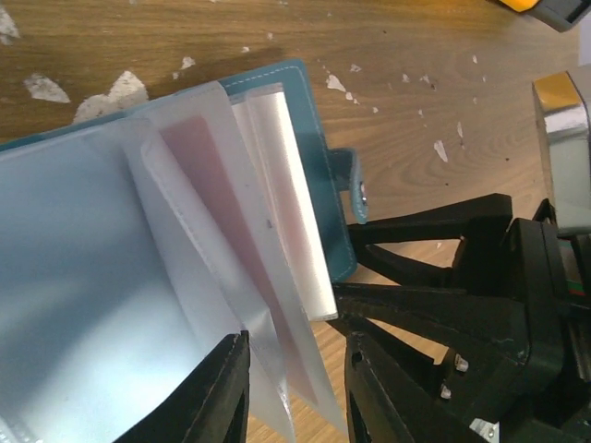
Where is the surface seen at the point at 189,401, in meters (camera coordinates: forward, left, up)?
(0.061, 0.018, -0.030)

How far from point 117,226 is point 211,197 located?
0.101 feet

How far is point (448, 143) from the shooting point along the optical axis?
0.877 ft

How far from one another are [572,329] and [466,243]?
58 mm

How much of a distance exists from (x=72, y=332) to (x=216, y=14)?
0.12 metres

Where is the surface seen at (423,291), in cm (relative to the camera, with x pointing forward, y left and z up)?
(13.3, -4.7, -2.4)

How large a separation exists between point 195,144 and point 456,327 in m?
0.10

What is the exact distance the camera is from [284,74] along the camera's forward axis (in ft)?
0.50

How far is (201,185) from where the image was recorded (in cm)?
11.7

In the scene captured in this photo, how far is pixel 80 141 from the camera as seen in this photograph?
4.18 inches

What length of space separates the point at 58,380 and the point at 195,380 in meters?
0.07

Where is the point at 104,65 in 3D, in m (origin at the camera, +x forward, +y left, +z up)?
(0.114, 0.060, 0.051)

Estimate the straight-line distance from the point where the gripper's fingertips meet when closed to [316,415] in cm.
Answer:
11.9

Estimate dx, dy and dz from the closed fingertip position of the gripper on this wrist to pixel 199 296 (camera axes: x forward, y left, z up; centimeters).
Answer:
(2.6, 3.2, 1.0)

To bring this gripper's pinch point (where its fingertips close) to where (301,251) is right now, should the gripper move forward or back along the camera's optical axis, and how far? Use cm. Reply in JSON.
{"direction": "forward", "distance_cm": 3.7}

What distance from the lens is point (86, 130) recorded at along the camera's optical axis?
0.11 m

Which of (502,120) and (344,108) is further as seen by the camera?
(502,120)

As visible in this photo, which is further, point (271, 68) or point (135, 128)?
point (271, 68)

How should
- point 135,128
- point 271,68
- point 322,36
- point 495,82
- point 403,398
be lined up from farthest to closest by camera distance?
1. point 495,82
2. point 322,36
3. point 271,68
4. point 135,128
5. point 403,398

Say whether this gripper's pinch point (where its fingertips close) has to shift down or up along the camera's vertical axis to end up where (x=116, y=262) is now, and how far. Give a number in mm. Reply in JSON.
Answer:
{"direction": "up", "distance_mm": 22}

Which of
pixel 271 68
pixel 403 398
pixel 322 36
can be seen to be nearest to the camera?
pixel 403 398

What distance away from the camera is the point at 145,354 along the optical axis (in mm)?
122

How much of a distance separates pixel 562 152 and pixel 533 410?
0.08 m

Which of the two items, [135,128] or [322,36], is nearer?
[135,128]

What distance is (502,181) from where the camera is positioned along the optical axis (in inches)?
13.60

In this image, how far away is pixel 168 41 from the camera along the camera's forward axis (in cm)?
12.7

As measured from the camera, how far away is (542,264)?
0.13 meters
